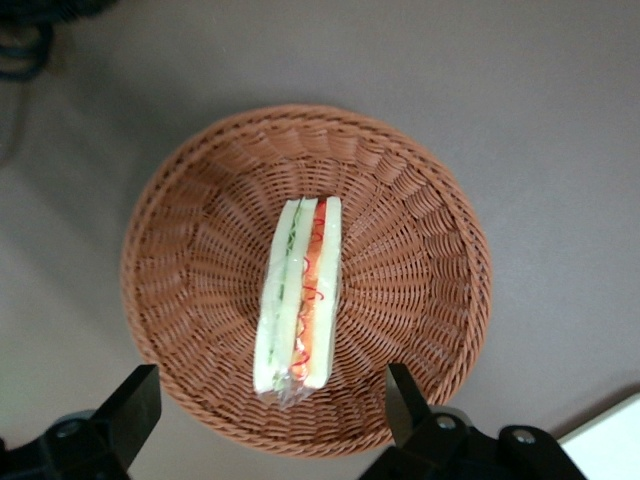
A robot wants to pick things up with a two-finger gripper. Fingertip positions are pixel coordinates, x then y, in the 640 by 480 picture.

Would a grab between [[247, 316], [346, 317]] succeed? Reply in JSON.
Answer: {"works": true}

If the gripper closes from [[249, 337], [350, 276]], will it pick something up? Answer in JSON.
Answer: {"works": false, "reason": "slips"}

